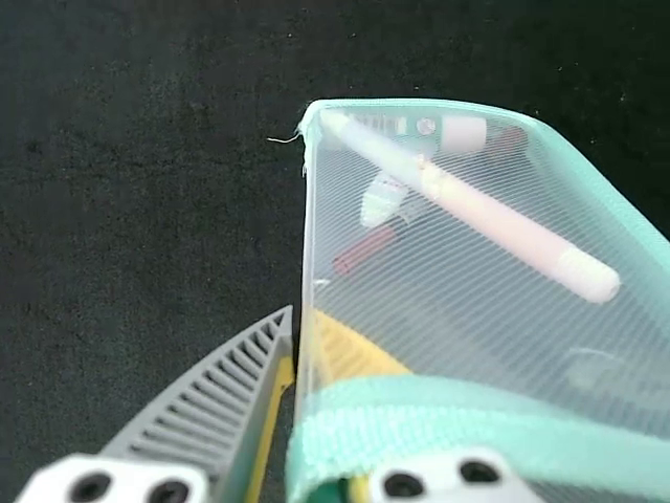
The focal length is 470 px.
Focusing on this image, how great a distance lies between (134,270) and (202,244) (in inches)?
1.83

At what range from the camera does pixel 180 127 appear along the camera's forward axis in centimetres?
31.0

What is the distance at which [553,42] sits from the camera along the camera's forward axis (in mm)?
306

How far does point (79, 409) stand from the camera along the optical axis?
0.304m

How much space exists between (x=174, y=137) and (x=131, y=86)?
0.044 m

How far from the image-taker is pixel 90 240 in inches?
12.10

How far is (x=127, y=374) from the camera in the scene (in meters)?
0.304

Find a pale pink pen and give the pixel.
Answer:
[471,204]

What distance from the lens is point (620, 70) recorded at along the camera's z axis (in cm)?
30.5

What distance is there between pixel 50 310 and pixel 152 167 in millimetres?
112

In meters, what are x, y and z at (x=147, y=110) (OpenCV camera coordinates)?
(-0.115, -0.088, 0.311)

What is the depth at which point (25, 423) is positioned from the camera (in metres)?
0.304

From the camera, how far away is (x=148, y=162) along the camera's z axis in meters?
0.309

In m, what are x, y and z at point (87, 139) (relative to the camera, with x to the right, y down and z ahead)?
(-0.154, -0.069, 0.311)

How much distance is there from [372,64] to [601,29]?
148mm
